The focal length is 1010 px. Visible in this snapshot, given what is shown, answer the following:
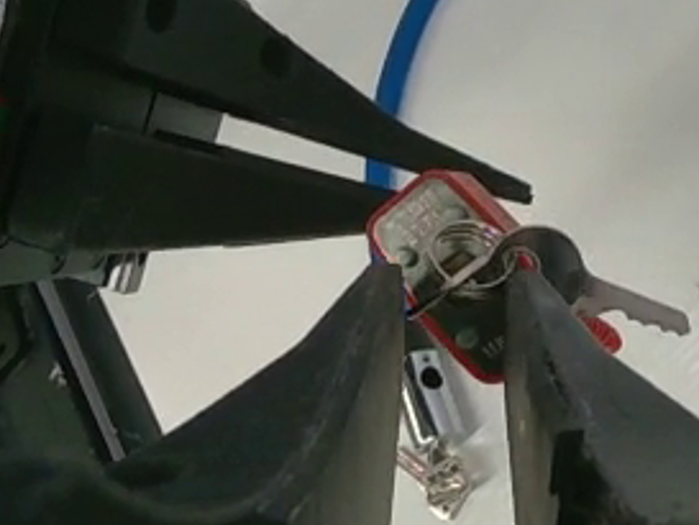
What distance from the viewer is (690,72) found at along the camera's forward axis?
41.7 cm

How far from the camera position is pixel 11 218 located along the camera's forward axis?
16.5cm

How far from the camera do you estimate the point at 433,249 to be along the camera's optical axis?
0.517 feet

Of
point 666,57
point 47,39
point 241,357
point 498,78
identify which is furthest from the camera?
point 241,357

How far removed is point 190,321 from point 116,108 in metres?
0.386

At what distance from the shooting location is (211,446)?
0.277 ft

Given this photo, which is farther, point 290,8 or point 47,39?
point 290,8

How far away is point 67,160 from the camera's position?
0.163 m

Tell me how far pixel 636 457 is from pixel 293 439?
1.11 inches

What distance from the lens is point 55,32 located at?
16.2 cm

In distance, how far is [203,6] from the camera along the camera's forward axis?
0.569 ft

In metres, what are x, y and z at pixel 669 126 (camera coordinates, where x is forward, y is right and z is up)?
(0.418, 0.138, 0.058)

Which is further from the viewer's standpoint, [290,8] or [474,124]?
[290,8]

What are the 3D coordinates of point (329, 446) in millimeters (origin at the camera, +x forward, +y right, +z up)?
(84, -2, -15)

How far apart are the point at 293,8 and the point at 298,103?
0.374 m

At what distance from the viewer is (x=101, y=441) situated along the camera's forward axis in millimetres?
579

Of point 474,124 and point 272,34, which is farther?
point 474,124

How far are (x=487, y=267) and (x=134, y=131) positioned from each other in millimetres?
69

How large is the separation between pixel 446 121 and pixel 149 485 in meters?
0.422

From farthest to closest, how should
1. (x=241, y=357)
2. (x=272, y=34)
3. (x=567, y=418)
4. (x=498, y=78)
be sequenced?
(x=241, y=357) → (x=498, y=78) → (x=272, y=34) → (x=567, y=418)

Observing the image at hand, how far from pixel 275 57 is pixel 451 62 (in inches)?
12.09

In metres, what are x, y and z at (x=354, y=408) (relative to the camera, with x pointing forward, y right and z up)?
(0.095, 0.001, -0.013)

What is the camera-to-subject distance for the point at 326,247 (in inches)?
20.09
